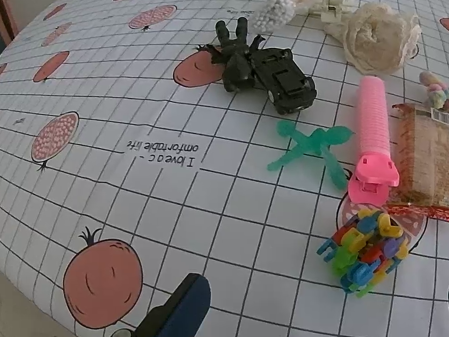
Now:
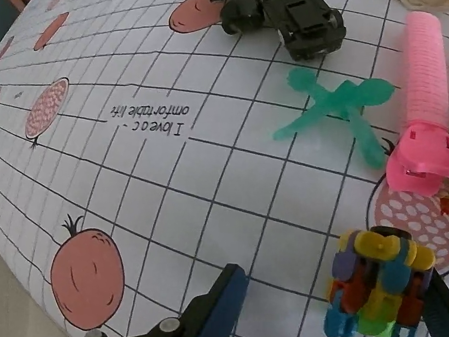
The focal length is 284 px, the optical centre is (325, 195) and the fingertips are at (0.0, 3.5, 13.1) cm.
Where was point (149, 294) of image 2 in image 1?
[167, 289]
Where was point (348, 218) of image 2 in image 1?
[323, 223]
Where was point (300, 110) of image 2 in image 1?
[284, 150]
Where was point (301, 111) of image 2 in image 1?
[285, 151]
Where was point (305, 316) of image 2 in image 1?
[297, 294]
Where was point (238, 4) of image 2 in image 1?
[238, 70]
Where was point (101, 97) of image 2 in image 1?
[116, 132]
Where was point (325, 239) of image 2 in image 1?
[307, 238]
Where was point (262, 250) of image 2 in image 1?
[262, 248]
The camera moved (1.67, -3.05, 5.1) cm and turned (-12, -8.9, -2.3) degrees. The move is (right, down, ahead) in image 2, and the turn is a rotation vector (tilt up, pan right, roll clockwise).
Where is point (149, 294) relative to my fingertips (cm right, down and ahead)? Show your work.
In image 1: (167, 289)
Lens distortion: large, but it has little effect on this depth
With the camera's turn undone = (167, 289) rotated by (12, 8.9, 2.3) degrees = (224, 217)
Disparity in y = 217 - 294 = -77 px
Pixels from centre = 217 - 195 = 22 px
Depth = (focal length × move down - pixels from centre × move ahead) / disparity = (284 × (-3.05) - 22 × 5.1) / (-77) = (-866.2 - 112.2) / (-77) = -978.4 / (-77) = 12.7 cm
Right of the camera ≈ -9.7 cm
Down from the camera ≈ 5.4 cm
From the fingertips = (right, down, depth) - fingertips = (-9.7, 5.4, 12.7) - (0.0, 3.5, 13.1) = (-9.7, 1.9, -0.4) cm
Would closing now pinch that exact spot? no
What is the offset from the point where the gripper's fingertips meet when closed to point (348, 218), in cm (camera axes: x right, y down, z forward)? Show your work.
In image 1: (323, 223)
Lens distortion: small
With the camera's turn undone = (323, 223) rotated by (12, 8.9, 2.3) degrees = (368, 164)
Disparity in y = 164 - 218 = -54 px
Pixels from centre = 164 - 195 = -31 px
Depth = (focal length × move down - pixels from centre × move ahead) / disparity = (284 × (-3.05) - (-31) × 5.1) / (-54) = (-866.2 - (-158.1)) / (-54) = -708.1 / (-54) = 13.1 cm
Right of the camera = (x - centre x) × depth / focal length = (348 - 325) × 13.1 / 284 = 1.1 cm
Down from the camera = (y - centre y) × depth / focal length = (218 - 195) × 13.1 / 284 = 1.1 cm
From the fingertips = (right, down, depth) - fingertips = (1.1, 1.1, 13.1) - (0.0, 3.5, 13.1) = (1.1, -2.4, 0.0) cm
Would closing now pinch that exact spot? no
